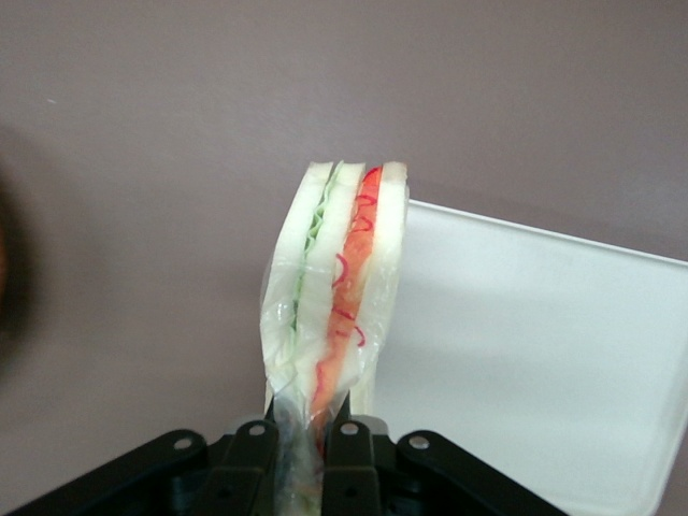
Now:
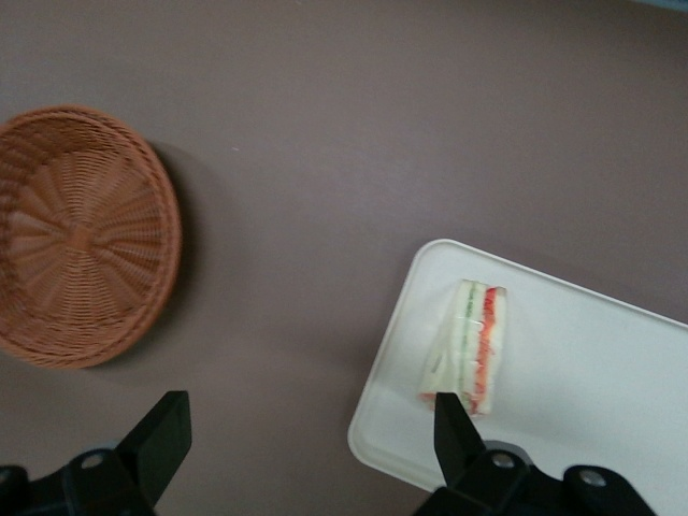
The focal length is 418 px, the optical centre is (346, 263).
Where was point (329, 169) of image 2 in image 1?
[190, 115]
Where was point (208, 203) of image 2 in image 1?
[30, 183]
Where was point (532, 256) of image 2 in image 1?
[459, 194]
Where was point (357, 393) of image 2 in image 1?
hidden
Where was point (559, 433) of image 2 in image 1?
[509, 390]
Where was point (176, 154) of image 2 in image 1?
out of view
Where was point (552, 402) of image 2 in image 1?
[498, 359]
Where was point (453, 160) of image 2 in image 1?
[348, 85]
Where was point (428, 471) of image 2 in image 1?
hidden
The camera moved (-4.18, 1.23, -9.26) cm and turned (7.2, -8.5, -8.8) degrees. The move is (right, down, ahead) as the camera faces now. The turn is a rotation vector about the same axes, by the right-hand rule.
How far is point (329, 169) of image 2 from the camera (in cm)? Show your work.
Match in image 1: (190, 115)
Lens distortion: small
Without the rotation = (190, 115) rotated by (-7.2, 8.5, 8.8) degrees = (280, 161)
Shift in x = 280 - 329 = -49 px
Pixels from centre = 280 - 346 = -66 px
Depth = (focal length * move right - pixels from centre * move ahead) / shift = (418 * (-4.18) - (-66) * (-9.26)) / (-49) = (-1747.24 - 611.16) / (-49) = -2358.4 / (-49) = 48.1 cm
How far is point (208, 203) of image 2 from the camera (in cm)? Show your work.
Match in image 1: (30, 183)
Lens distortion: small
Without the rotation = (30, 183) rotated by (-7.2, 8.5, 8.8) degrees = (133, 203)
Shift in x = 133 - 208 = -75 px
Pixels from centre = 133 - 346 = -213 px
Depth = (focal length * move right - pixels from centre * move ahead) / shift = (418 * (-4.18) - (-213) * (-9.26)) / (-75) = (-1747.24 - 1972.38) / (-75) = -3719.62 / (-75) = 49.6 cm
